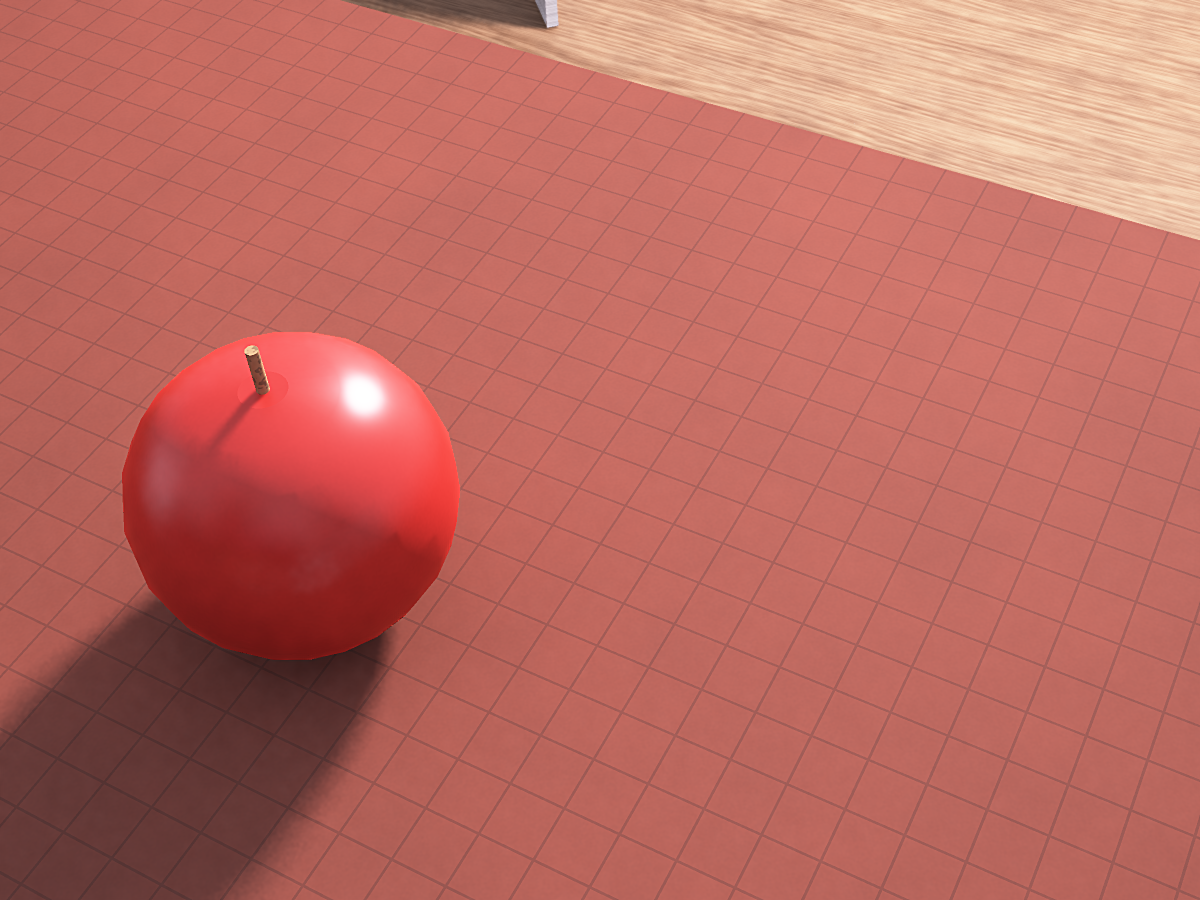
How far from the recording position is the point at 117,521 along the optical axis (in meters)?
0.342

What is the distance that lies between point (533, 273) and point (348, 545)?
13.1 centimetres

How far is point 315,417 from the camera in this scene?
0.918 feet

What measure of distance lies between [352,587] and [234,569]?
0.070ft

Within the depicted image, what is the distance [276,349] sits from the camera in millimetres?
292

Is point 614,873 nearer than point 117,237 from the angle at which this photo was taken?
Yes

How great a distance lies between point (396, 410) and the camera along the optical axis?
289 mm

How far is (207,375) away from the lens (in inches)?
11.35

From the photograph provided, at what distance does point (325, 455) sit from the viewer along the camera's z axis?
10.91 inches

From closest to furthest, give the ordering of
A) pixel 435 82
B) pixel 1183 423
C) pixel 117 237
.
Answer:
pixel 1183 423 < pixel 117 237 < pixel 435 82

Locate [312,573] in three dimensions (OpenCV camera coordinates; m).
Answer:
(-0.051, 0.022, 0.277)

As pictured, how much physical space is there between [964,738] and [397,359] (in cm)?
16.0

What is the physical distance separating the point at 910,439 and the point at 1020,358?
3.8cm

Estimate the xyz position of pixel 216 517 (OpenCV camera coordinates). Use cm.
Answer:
(-6.8, 1.2, 27.5)

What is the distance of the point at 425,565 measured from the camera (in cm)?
29.4

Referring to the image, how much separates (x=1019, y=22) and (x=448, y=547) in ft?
5.595

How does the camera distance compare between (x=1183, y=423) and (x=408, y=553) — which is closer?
(x=408, y=553)

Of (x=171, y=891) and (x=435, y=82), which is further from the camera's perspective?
(x=435, y=82)

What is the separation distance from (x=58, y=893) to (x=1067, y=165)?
5.087 ft

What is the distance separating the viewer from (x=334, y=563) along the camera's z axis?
10.94 inches

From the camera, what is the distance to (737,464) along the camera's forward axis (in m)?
0.346

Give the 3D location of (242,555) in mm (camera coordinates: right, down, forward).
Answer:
(-64, 19, 275)

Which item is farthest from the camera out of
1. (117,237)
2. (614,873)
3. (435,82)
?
(435,82)
